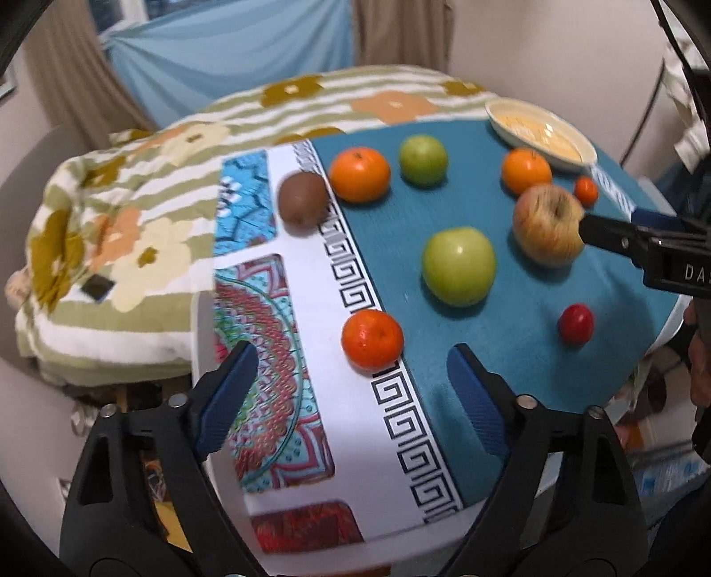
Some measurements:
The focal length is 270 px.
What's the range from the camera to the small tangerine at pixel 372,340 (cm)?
15.5
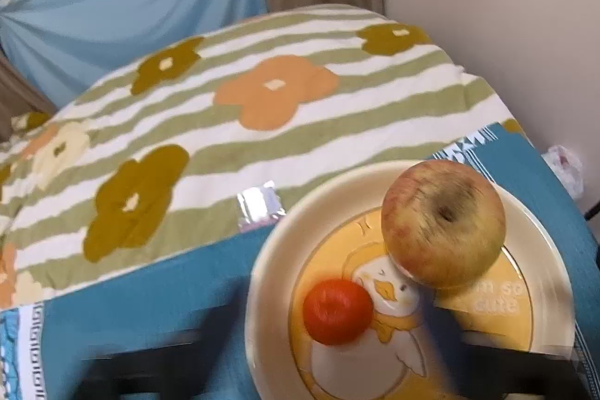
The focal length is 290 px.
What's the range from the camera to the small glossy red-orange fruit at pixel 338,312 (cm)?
14.3
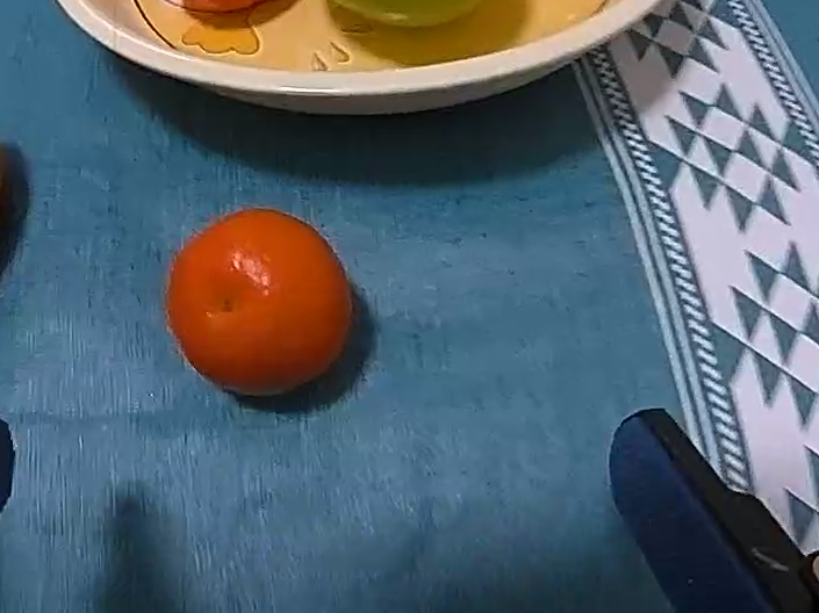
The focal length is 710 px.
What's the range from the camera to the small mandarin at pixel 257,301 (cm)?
13.0
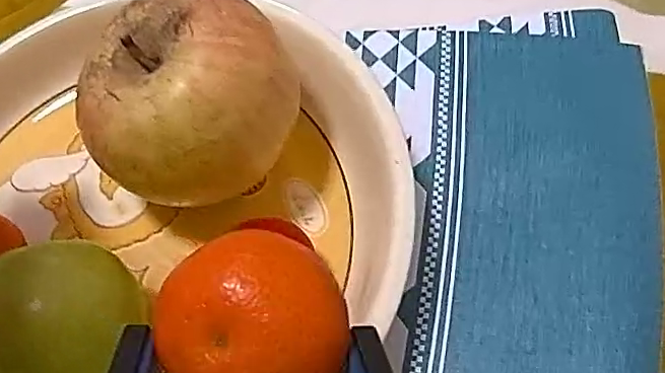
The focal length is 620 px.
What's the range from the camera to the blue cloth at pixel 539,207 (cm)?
19.0
